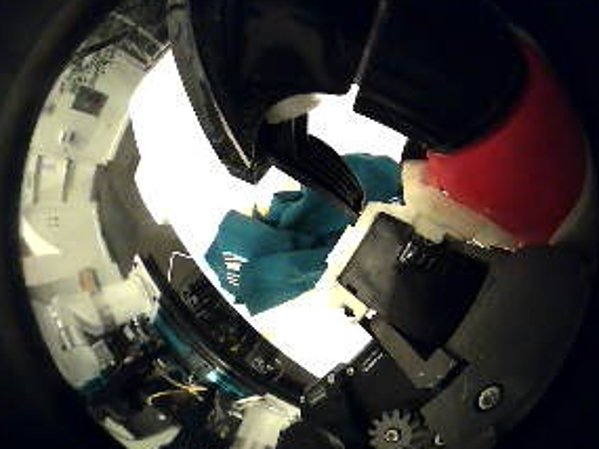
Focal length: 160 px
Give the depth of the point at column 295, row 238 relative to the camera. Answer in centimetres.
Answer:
21.1 cm, roughly.
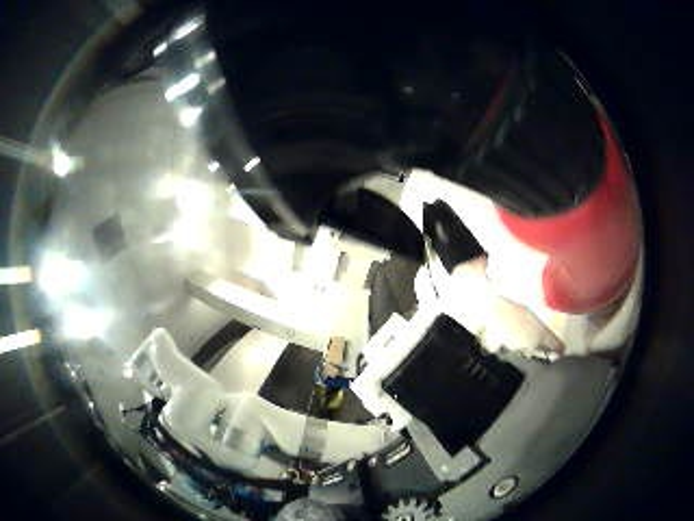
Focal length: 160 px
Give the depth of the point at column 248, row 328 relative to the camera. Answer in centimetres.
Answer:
393.6 cm, roughly.
